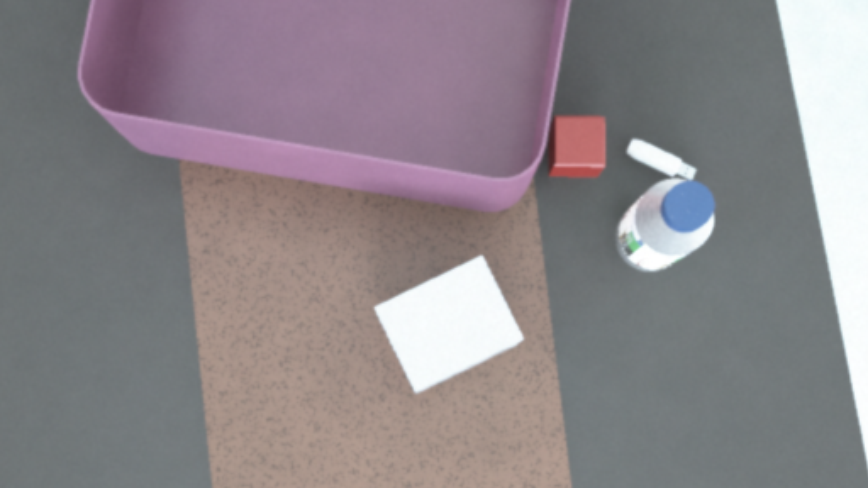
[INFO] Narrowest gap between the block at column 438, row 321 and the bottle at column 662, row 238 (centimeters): 10 centimetres
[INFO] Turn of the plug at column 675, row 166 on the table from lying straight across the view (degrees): 26°
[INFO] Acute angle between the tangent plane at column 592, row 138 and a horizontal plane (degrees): 0°
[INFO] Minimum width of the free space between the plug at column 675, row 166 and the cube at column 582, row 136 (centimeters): 2 centimetres
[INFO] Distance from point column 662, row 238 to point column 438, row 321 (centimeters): 15 centimetres
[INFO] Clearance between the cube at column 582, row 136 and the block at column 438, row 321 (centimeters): 8 centimetres
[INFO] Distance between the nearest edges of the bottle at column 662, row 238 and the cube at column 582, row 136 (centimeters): 3 centimetres
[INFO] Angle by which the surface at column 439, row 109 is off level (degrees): 0°
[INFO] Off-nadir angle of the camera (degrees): 9°
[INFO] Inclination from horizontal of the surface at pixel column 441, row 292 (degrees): 0°
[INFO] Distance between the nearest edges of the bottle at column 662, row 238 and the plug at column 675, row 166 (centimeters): 2 centimetres
